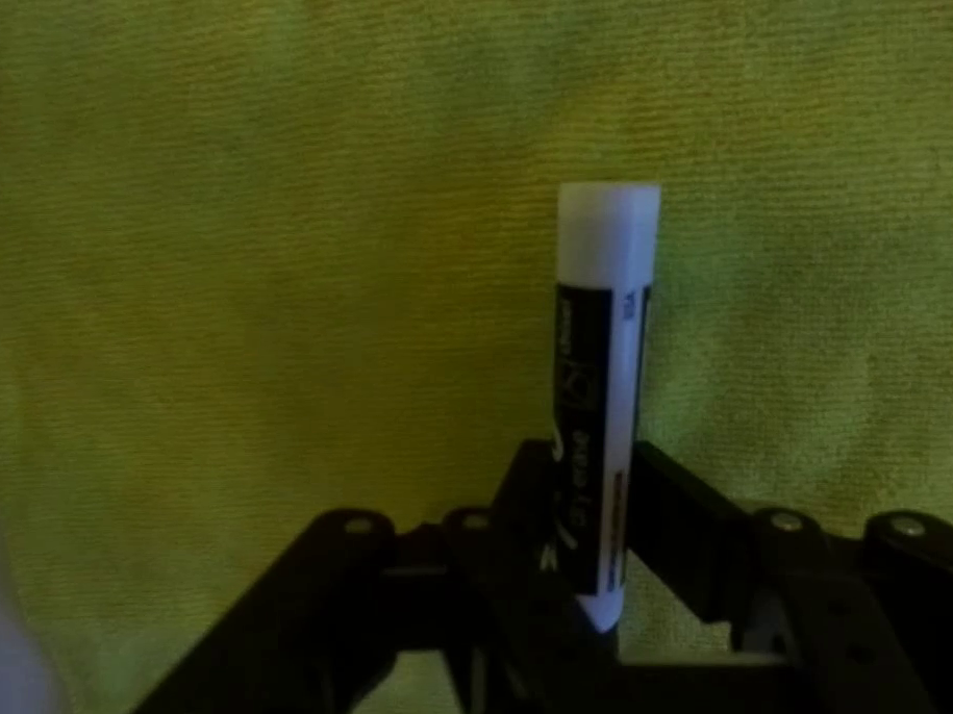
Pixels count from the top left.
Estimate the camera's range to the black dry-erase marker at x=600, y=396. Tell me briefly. Maybe 147 millimetres.
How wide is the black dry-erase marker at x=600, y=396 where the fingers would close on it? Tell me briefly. Approximately 17 millimetres.
